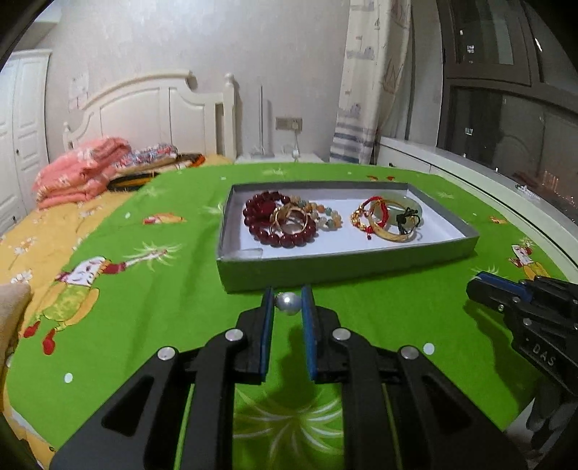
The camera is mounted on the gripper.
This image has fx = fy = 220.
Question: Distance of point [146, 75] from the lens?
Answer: Approximately 37 in.

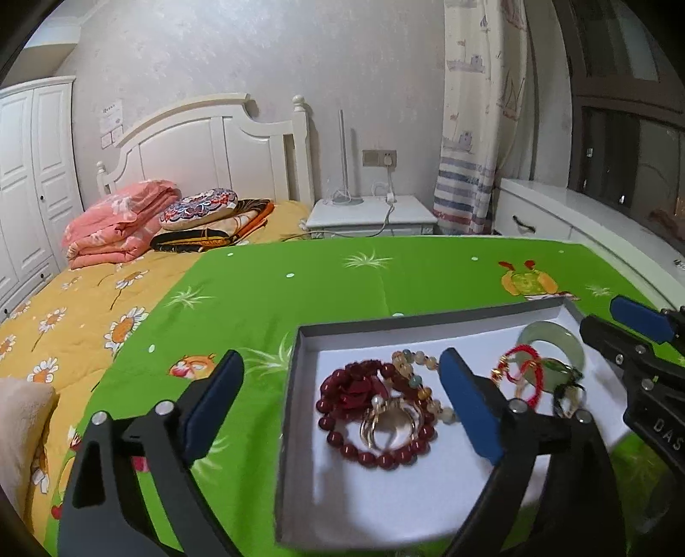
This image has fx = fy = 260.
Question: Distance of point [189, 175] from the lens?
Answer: Approximately 48 in.

